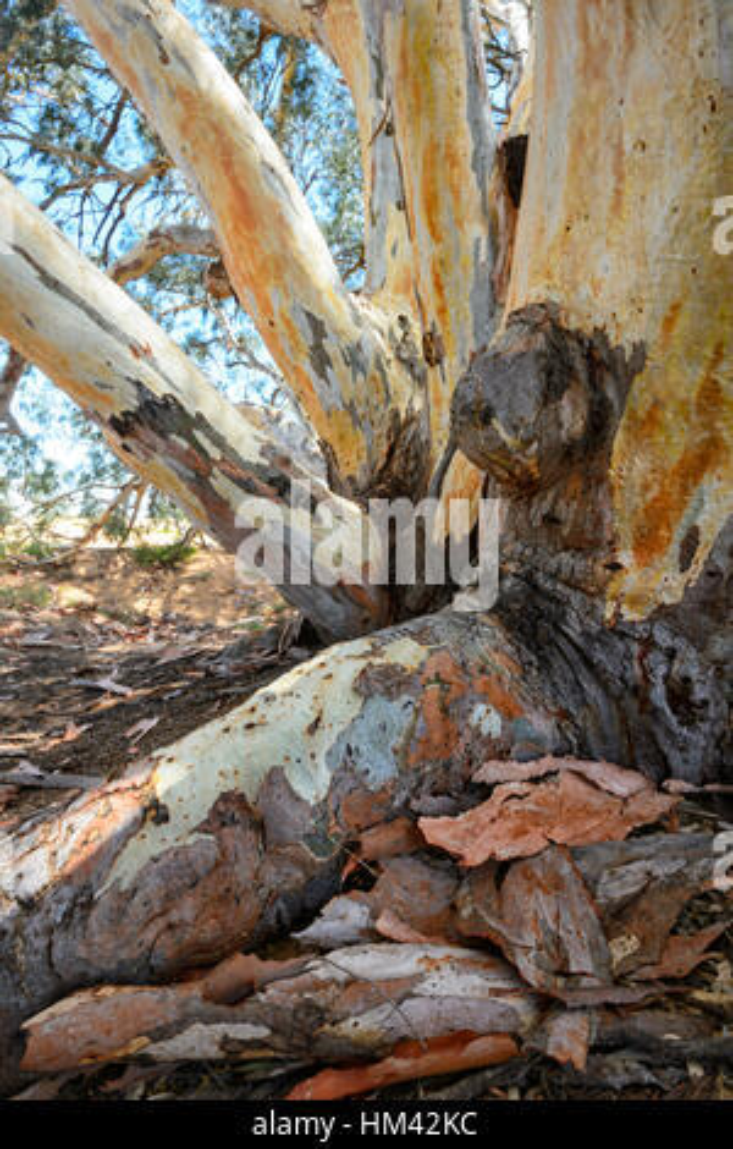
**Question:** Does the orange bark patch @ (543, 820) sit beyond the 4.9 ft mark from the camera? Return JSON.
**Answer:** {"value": false}

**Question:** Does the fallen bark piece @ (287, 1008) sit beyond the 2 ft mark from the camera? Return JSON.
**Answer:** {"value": true}

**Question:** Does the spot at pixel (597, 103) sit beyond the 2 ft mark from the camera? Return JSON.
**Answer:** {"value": true}

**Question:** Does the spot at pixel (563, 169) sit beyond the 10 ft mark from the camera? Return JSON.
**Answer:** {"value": false}

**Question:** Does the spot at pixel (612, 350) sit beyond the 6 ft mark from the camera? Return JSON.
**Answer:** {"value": false}

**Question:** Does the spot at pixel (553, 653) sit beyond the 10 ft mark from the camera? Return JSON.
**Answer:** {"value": false}

